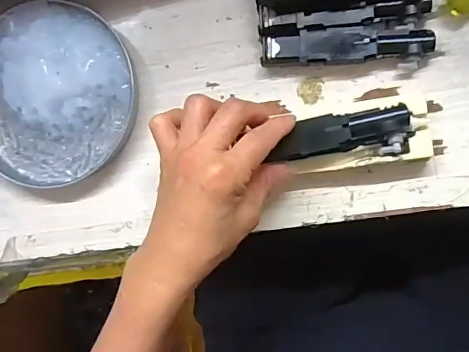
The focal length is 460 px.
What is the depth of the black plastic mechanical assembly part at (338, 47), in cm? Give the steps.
Edges: (261, 47), (436, 43)
Real size ≈ 12.6 cm
Size in pixels = √((436 - 261)² + (47 - 43)²) = 175 px
Depth = focal length · real size / size in pixels = 460 · 12.6 / 175 = 33.1 cm
